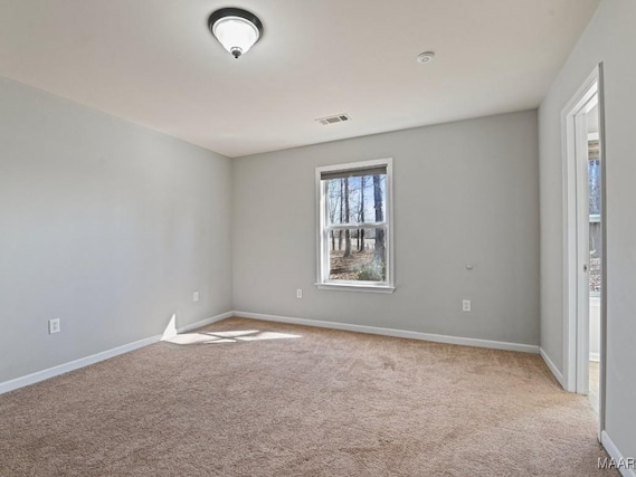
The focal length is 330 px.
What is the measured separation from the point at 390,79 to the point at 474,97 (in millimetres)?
928

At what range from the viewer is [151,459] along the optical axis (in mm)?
1749

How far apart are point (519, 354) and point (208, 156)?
439 cm

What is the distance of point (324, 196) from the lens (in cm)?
446

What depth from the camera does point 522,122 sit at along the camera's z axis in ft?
11.0

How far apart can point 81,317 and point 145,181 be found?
155 cm

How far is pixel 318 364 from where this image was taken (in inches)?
122

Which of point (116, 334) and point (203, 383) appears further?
point (116, 334)

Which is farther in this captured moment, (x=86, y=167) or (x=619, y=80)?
(x=86, y=167)

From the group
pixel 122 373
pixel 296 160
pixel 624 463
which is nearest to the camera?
pixel 624 463

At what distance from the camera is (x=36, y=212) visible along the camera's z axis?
2.73 metres

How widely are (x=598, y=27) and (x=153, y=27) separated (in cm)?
257

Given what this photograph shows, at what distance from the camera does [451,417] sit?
2.17m

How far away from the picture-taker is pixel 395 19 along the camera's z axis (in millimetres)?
1922

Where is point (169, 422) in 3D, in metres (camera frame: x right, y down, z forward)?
(-0.95, 1.18, 2.11)

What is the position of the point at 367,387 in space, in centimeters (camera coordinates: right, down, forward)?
(39, 117, 262)

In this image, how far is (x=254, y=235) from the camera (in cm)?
484

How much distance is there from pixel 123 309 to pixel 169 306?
597mm

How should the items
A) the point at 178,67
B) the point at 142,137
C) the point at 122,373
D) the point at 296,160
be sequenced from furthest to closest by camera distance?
the point at 296,160 > the point at 142,137 > the point at 122,373 > the point at 178,67

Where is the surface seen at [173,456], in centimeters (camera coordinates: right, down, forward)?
(-78, 118, 178)

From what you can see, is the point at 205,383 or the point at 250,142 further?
the point at 250,142

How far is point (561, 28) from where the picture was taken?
206 centimetres

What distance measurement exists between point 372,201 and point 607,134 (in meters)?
2.52
